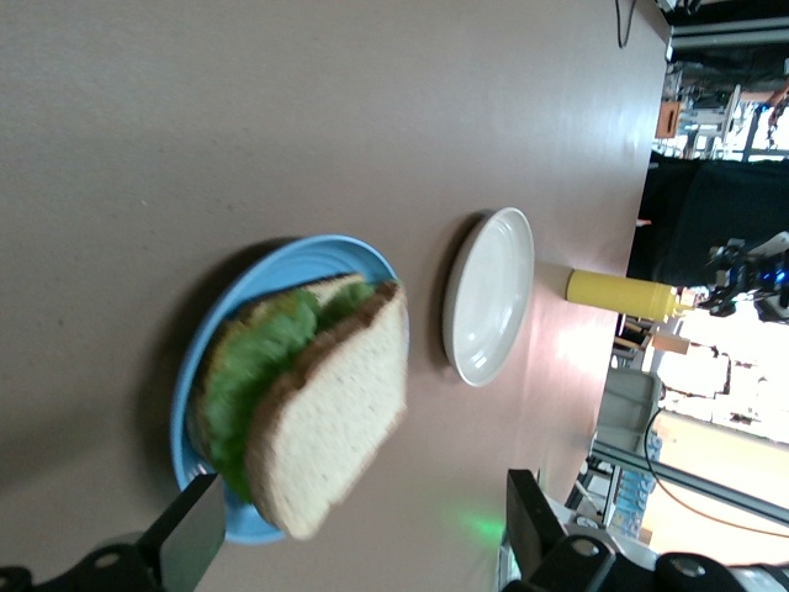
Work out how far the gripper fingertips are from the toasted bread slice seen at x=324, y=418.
Approximately 110 millimetres.
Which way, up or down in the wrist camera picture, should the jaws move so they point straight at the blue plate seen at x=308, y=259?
In the picture, up.
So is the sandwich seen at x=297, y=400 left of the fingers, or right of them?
The answer is left.
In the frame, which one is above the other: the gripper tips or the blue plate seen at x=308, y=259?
In the frame, the blue plate seen at x=308, y=259 is above the gripper tips.
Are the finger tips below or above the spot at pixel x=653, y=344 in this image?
The finger tips appear below the spot at pixel x=653, y=344 in the image.
